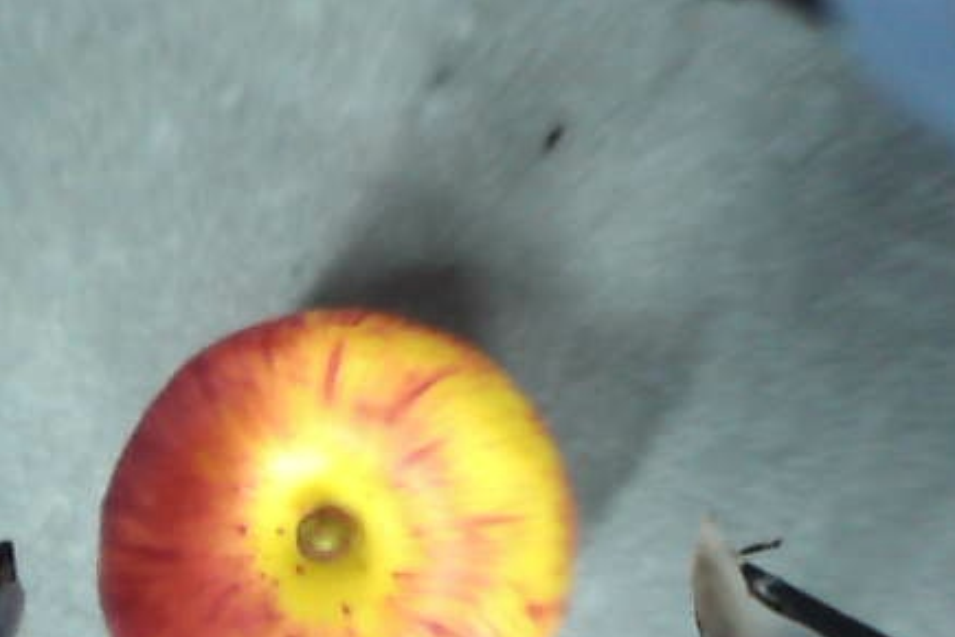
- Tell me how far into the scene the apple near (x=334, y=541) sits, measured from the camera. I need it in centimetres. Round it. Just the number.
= 13
